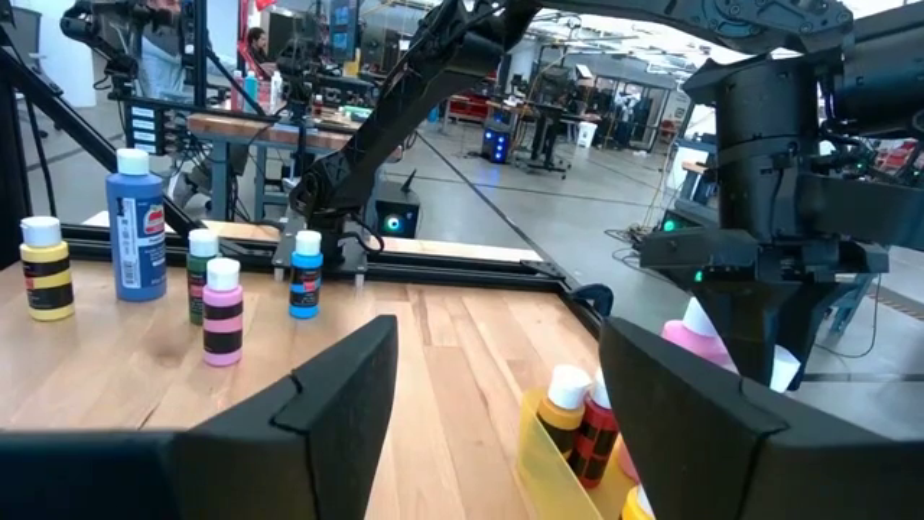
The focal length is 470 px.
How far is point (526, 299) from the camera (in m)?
0.71
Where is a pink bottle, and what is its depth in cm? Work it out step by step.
Location: (223, 293)
Endpoints: (222, 259), (222, 366)
Size in pixels = 366 − 259 = 107 px
Actual size ≈ 10.3 cm
Depth = focal length × actual size / size in pixels = 470 × 10.3 / 107 = 45.2 cm
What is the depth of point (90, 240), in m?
0.60
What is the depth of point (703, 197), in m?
3.79
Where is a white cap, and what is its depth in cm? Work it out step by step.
Location: (569, 383)
Endpoints: (561, 406), (574, 368)
Size in pixels = √((574 − 561)² + (406 − 368)²) = 40 px
Actual size ≈ 3.0 cm
Depth = focal length × actual size / size in pixels = 470 × 3.0 / 40 = 35.2 cm
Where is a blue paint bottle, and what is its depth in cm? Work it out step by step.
Location: (133, 187)
Endpoints: (130, 150), (143, 301)
Size in pixels = √((143 − 130)² + (301 − 150)²) = 152 px
Actual size ≈ 16.5 cm
Depth = focal length × actual size / size in pixels = 470 × 16.5 / 152 = 51.0 cm
